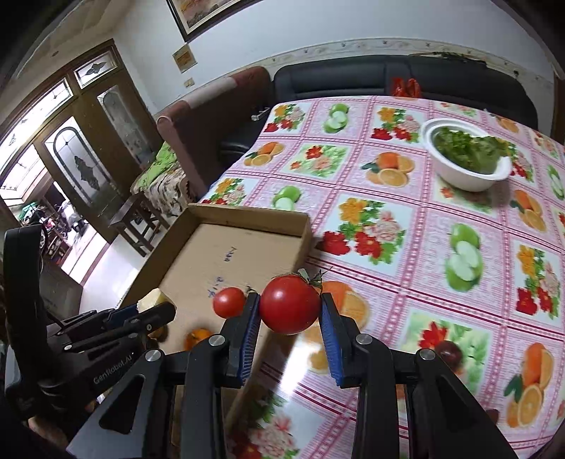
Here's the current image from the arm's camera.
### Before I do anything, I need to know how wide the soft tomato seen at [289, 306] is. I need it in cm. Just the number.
3.1

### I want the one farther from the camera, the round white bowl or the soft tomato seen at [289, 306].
round white bowl

